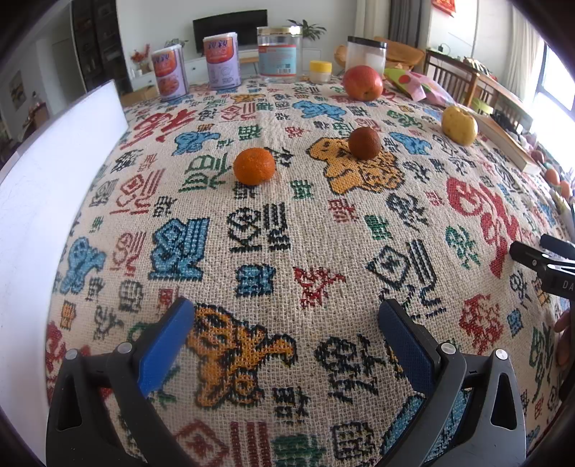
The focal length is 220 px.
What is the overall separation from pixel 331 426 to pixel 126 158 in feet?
1.07

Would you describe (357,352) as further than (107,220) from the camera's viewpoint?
No

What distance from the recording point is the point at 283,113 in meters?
0.26

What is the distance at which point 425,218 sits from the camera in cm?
15.0

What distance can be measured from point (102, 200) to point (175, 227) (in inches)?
4.55

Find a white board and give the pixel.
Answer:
(47, 187)

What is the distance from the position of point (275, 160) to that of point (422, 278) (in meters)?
0.15

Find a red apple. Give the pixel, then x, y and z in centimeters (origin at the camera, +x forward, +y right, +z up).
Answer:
(362, 83), at (26.9, 12.1, 24.1)

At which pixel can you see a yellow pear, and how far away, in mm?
[459, 125], 219 mm

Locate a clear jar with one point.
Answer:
(278, 51)

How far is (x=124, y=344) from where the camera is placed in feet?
0.21

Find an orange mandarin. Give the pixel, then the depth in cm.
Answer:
[254, 166], 15.4 cm

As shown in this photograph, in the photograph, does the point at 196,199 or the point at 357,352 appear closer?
the point at 357,352

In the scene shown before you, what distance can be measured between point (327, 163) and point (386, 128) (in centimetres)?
13.3

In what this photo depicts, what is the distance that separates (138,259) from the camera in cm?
13.1

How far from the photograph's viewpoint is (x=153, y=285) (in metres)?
0.12

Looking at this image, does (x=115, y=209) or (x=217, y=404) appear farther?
(x=115, y=209)

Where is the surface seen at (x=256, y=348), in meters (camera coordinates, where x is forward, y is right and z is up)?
(0.100, -0.014, -0.055)

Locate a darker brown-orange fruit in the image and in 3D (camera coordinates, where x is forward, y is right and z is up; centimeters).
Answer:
(364, 143), at (17.7, 7.1, 8.4)

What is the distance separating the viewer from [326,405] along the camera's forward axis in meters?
0.08

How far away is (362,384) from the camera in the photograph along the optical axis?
0.09 metres

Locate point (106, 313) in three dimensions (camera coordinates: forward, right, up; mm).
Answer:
(106, -118, -50)

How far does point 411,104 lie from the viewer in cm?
33.0
